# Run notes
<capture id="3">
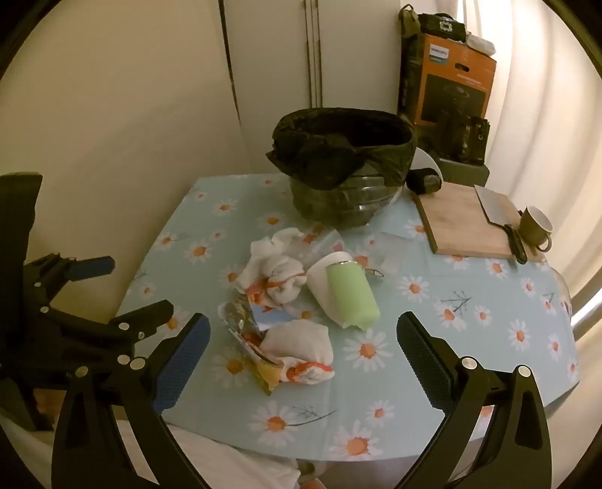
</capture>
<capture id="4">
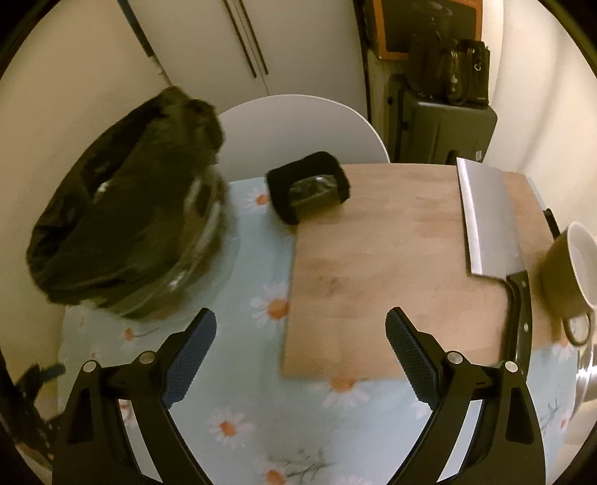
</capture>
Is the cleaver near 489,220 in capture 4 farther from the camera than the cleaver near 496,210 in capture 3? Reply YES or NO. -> NO.
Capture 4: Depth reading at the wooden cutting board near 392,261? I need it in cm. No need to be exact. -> About 21 cm.
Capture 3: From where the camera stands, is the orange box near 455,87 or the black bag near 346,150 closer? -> The black bag.
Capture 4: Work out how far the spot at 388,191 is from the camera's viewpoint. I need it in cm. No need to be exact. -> About 25 cm.
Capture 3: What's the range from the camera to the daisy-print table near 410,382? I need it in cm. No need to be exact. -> About 25 cm.
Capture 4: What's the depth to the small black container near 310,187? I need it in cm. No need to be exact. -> About 21 cm.
